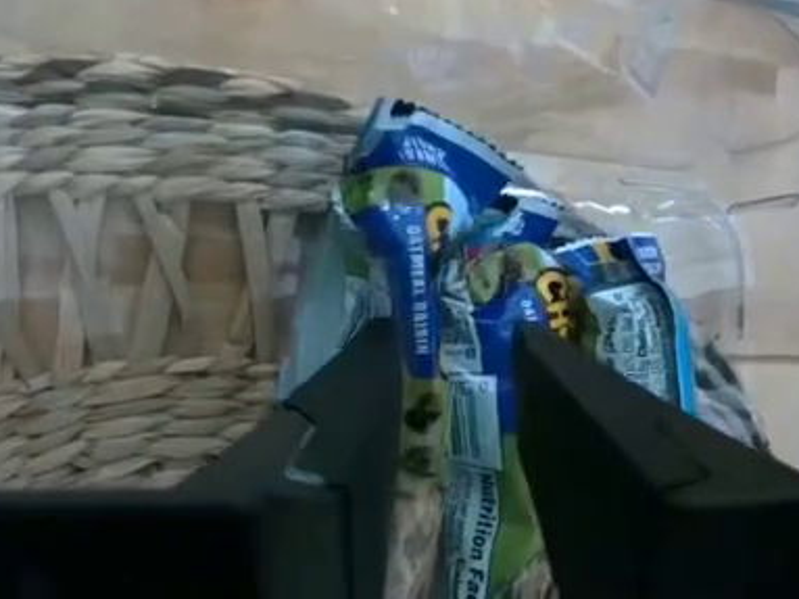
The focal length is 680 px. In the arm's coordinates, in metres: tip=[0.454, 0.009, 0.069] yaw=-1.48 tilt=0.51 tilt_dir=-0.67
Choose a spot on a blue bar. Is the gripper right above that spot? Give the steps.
Blue bar: at (428, 245)
Where the gripper would land: (438, 339)
Offset right in the image ≈ -0.001 m
Offset up in the image ≈ 0.016 m
Image right, in the arm's axes = (cos(yaw), sin(yaw)) = (cos(-1.48), sin(-1.48)) = (0.091, -0.996)
Image up, in the arm's axes = (-sin(yaw), cos(yaw)) = (0.996, 0.091)
Move = offset right × image right + offset up × image up = -0.001 × (0.091, -0.996) + 0.016 × (0.996, 0.091) = (0.016, 0.002) m
Goal = tip + move = (0.454, 0.009) + (0.016, 0.002) = (0.470, 0.011) m
Length of the move = √(0.016² + 0.002²) = 0.016 m
Lined up (within 0.02 m)? 0.016 < 0.02, so yes
